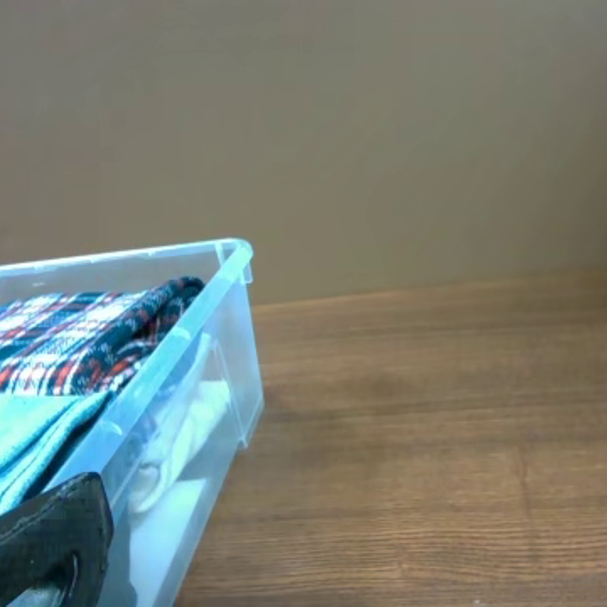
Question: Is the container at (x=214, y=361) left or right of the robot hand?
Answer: left

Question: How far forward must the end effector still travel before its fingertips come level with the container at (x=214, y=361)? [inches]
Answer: About 9.1in.

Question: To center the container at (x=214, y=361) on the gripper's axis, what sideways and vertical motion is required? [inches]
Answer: Left 4.4in, then down 4.3in.

